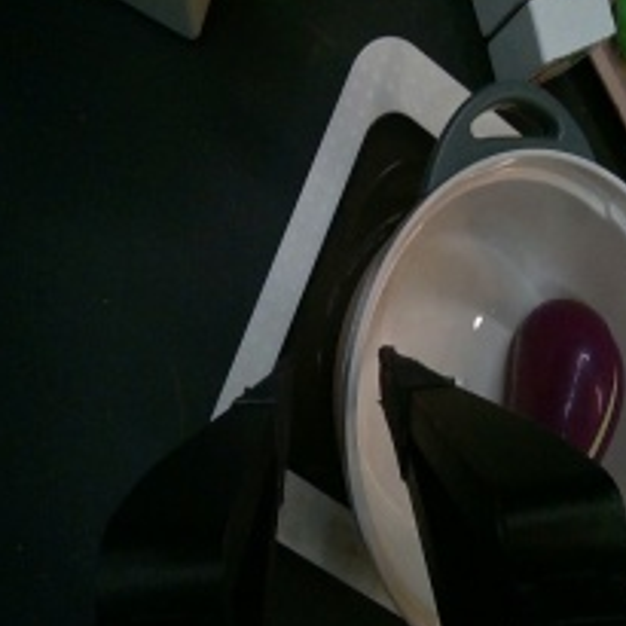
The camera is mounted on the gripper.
[request] What is the Euclidean distance between the eggplant at x=572, y=367 and the surface at x=377, y=80?
[reply] The straight-line distance between the eggplant at x=572, y=367 and the surface at x=377, y=80 is 0.104 m.
[request] If I'm looking through this camera, how far away is the eggplant at x=572, y=367?
[reply] The distance from the camera to the eggplant at x=572, y=367 is 0.160 m.
[request] From this vantage point, how far off is the surface at x=401, y=68?
[reply] From where the picture was taken, the surface at x=401, y=68 is about 0.180 m away.
[request] Where along the depth axis is the surface at x=16, y=102, counting from the camera?
[reply] In this image, the depth of the surface at x=16, y=102 is roughly 0.194 m.
